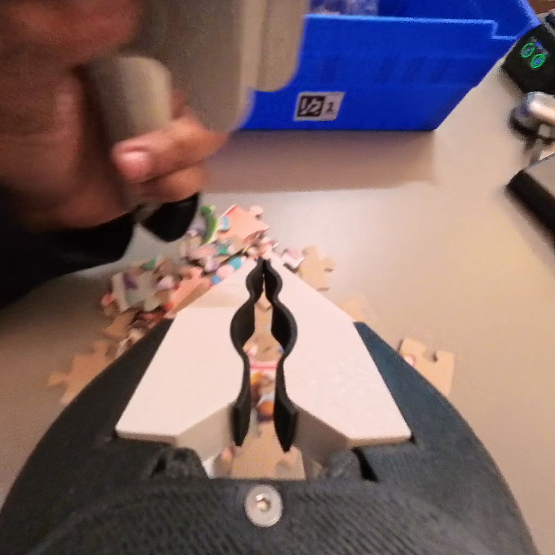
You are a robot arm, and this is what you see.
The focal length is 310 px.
the spot at column 545, row 152 depth (from camera) ... 34.6 cm
the spot at column 441, row 362 camera depth ... 23.6 cm
the spot at column 120, row 246 depth (from camera) ... 18.3 cm
camera distance difference the spot at column 285, row 338 vs the spot at column 184, row 403 ... 3.4 cm
